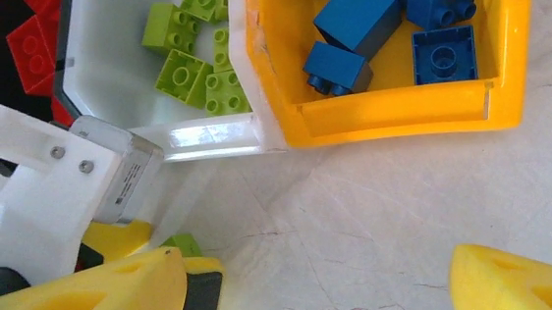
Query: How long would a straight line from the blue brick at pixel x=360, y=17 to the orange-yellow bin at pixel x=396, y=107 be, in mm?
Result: 58mm.
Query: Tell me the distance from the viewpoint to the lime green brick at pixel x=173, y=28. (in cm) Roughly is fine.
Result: 27cm.
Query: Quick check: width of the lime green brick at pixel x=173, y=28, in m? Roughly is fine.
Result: 0.04m.
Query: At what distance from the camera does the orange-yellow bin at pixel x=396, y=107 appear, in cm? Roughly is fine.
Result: 19cm.
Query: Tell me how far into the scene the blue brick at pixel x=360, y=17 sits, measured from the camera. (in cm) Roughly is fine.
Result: 21cm.
